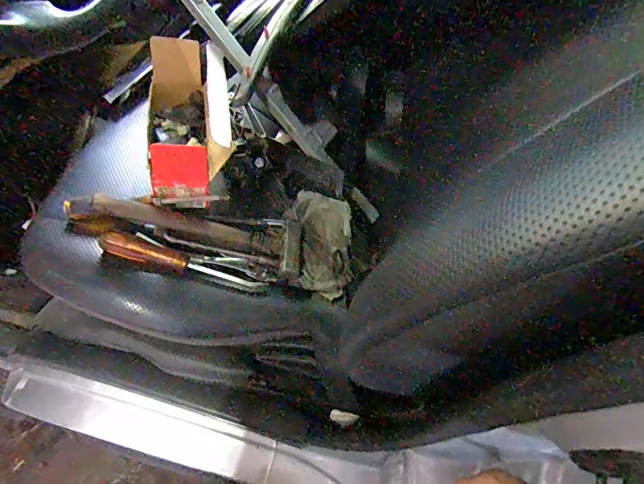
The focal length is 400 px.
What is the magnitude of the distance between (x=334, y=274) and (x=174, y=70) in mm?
360

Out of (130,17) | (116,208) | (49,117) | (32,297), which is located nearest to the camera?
(116,208)

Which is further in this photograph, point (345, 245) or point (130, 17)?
point (130, 17)

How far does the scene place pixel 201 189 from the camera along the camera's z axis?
1.756 feet

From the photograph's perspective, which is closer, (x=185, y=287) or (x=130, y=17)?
(x=185, y=287)

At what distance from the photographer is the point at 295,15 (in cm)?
57.4

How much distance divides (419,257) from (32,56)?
531mm

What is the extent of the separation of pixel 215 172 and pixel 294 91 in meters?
0.168

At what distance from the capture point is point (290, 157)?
0.589m

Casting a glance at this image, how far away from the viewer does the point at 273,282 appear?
1.743ft

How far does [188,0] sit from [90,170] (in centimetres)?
34.3

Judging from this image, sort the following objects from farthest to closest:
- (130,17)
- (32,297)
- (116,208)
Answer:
(32,297) > (130,17) > (116,208)

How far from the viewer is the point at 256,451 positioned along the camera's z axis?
58.7cm

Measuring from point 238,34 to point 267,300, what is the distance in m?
0.374

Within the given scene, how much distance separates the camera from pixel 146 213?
1.731ft

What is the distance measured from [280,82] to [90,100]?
289 mm

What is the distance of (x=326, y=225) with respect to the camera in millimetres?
565

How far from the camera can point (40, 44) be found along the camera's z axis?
454 millimetres

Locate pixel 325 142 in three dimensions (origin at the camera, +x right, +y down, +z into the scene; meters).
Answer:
(0.005, -0.147, 0.596)

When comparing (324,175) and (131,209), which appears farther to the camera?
(324,175)

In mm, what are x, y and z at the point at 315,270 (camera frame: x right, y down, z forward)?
(-9, 38, 544)

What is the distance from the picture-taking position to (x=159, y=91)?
0.564 metres

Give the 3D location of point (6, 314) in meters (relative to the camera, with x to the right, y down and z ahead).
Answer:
(-0.763, 0.176, 0.971)
